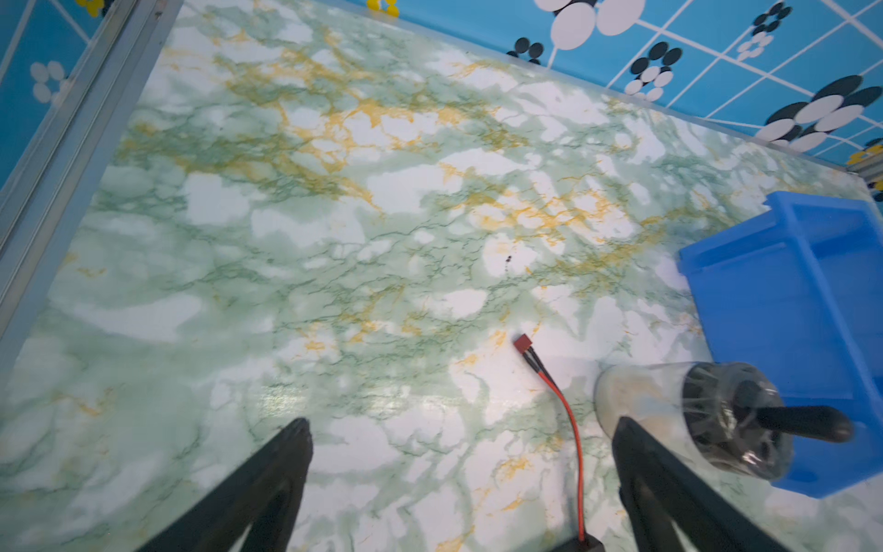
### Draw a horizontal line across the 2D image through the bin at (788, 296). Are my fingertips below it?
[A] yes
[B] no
[A]

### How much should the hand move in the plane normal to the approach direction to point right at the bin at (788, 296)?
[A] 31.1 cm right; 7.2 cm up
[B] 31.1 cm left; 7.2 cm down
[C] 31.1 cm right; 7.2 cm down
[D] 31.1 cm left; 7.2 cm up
[C]

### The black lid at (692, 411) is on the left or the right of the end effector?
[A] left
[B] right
[B]

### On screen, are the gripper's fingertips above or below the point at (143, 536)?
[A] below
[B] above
[B]

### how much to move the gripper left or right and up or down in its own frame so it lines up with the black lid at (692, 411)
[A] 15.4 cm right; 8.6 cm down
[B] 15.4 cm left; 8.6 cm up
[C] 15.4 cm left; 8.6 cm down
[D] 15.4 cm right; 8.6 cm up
[A]

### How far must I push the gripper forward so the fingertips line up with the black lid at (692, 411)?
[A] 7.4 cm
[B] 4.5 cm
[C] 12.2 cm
[A]

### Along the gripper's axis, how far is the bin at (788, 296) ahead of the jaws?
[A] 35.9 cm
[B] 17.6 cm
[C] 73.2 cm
[B]

